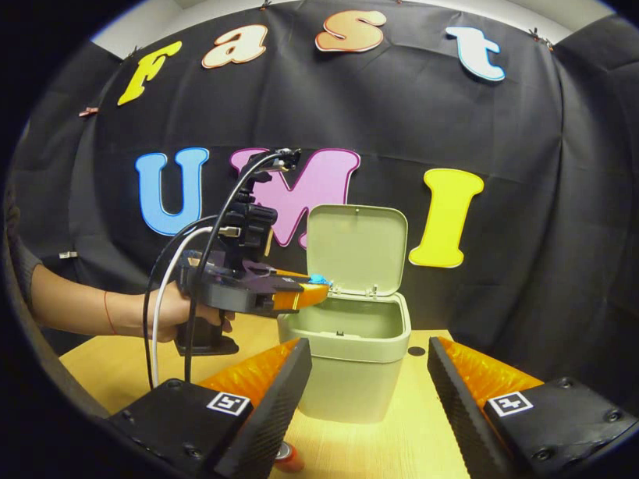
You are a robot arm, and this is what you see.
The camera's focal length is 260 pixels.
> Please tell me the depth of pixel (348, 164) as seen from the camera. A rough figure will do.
583 mm
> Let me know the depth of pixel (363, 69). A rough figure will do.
505 mm
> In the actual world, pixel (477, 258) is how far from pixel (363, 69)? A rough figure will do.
670 mm
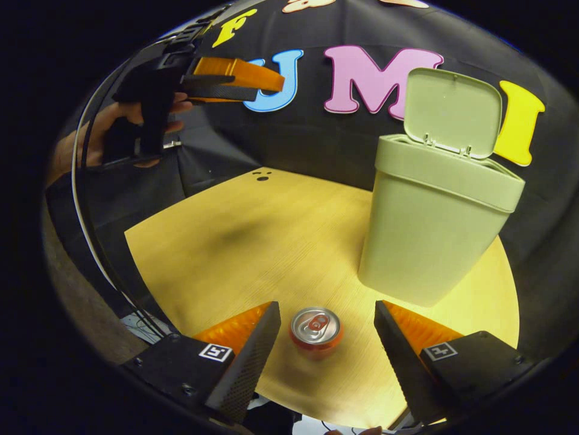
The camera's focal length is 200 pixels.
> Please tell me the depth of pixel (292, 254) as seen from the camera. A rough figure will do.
417 mm
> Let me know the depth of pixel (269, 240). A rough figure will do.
471 mm
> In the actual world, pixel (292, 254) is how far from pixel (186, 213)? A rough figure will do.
434 mm
